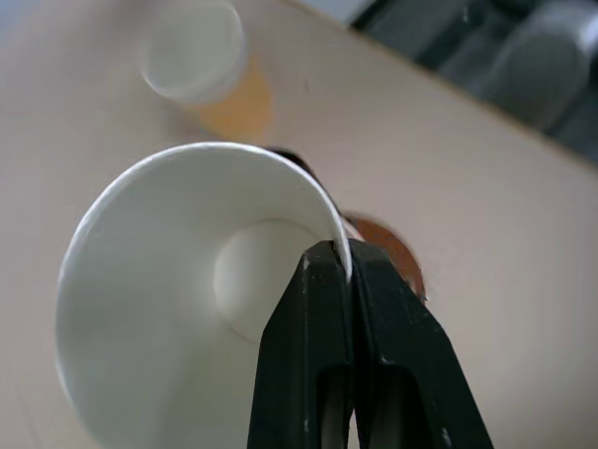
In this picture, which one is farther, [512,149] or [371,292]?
[512,149]

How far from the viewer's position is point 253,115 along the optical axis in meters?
0.292

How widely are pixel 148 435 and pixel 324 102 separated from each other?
0.253 meters

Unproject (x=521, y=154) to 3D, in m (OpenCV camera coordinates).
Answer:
(0.137, -0.043, 0.239)

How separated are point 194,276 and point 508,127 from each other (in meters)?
0.215

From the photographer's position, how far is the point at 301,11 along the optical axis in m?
0.325

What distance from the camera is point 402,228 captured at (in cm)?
24.9

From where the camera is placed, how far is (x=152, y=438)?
0.305 ft

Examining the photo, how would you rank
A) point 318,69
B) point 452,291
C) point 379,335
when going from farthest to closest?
point 318,69, point 452,291, point 379,335

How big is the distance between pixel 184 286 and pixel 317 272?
0.080 m

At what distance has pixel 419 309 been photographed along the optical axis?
2.61 inches

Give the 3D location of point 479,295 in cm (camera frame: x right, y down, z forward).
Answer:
(10.5, 4.1, 22.5)

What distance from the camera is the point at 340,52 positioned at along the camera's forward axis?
302 millimetres

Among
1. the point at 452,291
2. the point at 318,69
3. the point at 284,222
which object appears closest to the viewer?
the point at 284,222

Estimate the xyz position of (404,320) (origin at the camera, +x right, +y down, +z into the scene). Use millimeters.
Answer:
(17, 16, 64)

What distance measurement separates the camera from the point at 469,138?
25.2 cm

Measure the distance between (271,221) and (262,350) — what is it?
86 millimetres

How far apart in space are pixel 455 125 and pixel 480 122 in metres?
0.016

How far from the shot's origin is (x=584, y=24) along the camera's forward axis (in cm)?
37.0

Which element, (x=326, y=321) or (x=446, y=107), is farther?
(x=446, y=107)

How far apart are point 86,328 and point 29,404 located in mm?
286

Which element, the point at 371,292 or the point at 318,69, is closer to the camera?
the point at 371,292

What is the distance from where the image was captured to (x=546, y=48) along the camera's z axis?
386 mm
